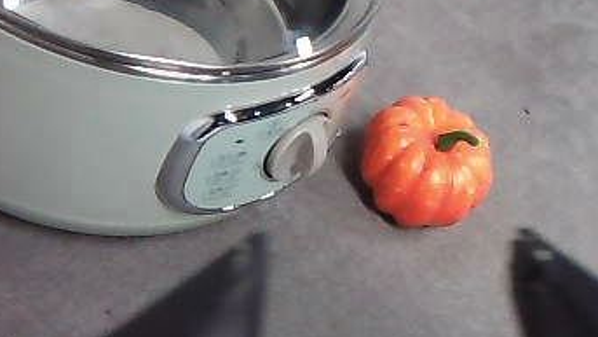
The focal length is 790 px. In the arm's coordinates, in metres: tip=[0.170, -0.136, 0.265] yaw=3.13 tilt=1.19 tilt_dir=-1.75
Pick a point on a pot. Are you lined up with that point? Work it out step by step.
Pot: pixel (82, 98)
Where the gripper would land, going straight down: below the image
Gap right in the image ≈ -0.073 m
Gap up in the image ≈ 0.150 m
Image right, in the arm's axes = (cos(yaw), sin(yaw)) = (cos(3.13), sin(3.13)) = (-1.000, 0.012)
Image up, in the arm's axes = (-sin(yaw), cos(yaw)) = (-0.012, -1.000)
Move = gap right * image right + gap up * image up = -0.073 * (-1.000, 0.012) + 0.150 * (-0.012, -1.000) = (0.071, -0.151) m
New position = tip + move = (0.170, -0.136) + (0.071, -0.151) = (0.241, -0.287) m
Length of the move = sqrt(0.071^2 + (-0.151)^2) = 0.167 m
Lined up (within 0.02 m)? 0.167 >= 0.02, so no
